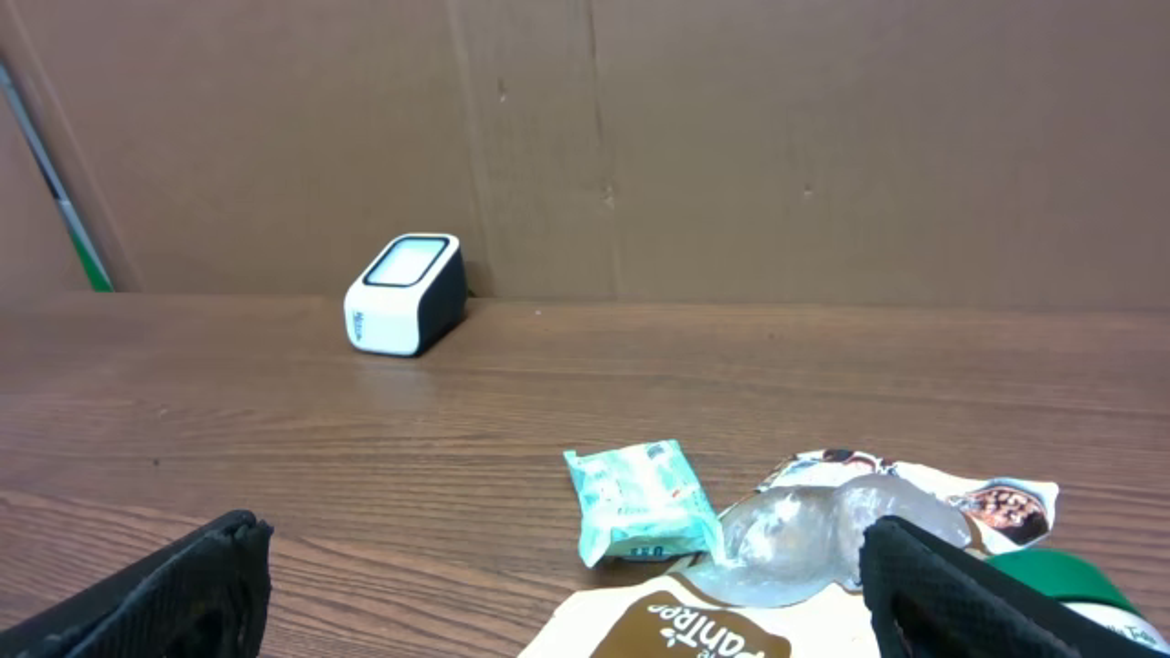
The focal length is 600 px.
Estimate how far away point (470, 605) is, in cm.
31.0
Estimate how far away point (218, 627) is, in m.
0.083
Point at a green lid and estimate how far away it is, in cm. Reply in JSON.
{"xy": [1053, 573], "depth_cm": 22.0}
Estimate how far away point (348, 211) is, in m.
0.730
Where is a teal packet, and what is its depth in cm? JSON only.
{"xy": [648, 514], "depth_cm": 30.6}
